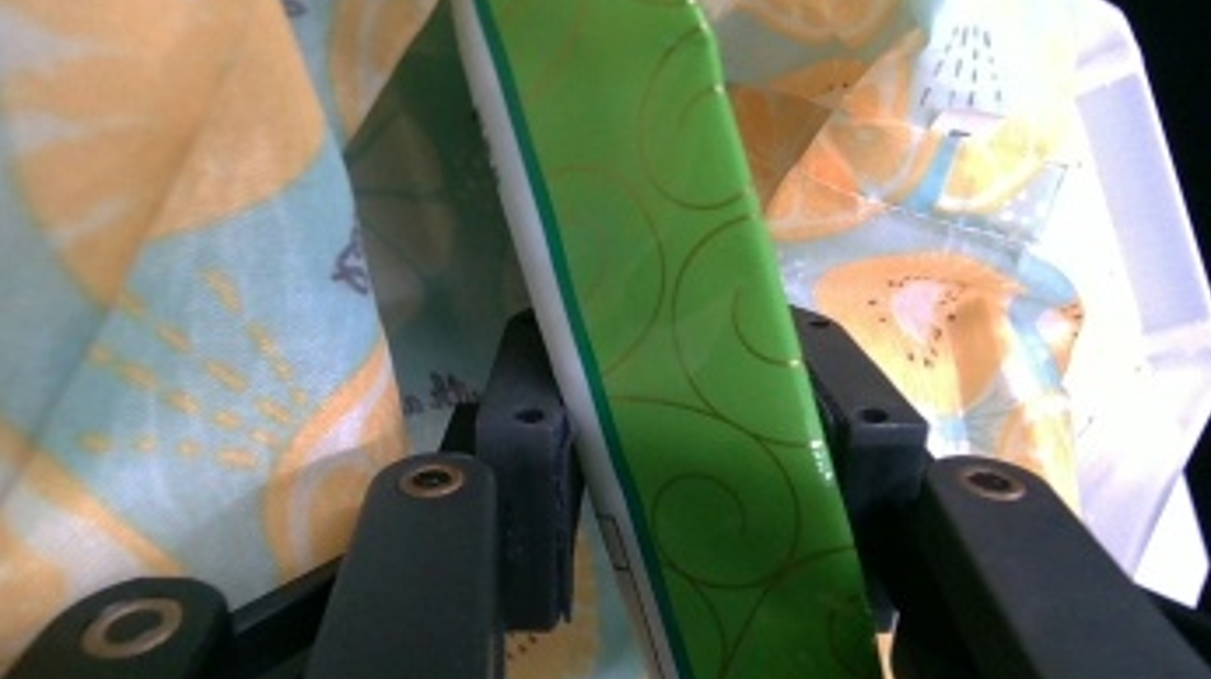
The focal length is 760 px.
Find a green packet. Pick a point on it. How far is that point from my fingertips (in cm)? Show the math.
Where the fingertips would meet: at (683, 381), depth: about 11.2 cm
Green packet: at (586, 43), depth: about 8.0 cm
Forward = object depth - fingertip depth = 8.0 - 11.2 = -3.2 cm
Right of the fingertips: about -1.3 cm
Down from the fingertips: about -3.6 cm
Total distance = sqrt(forward^2 + right^2 + down^2) = sqrt((-3.2)^2 + (-1.3)^2 + (-3.6)^2) = 5.0 cm
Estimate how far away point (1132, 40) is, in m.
0.423
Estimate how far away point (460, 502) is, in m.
0.070
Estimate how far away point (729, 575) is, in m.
0.075
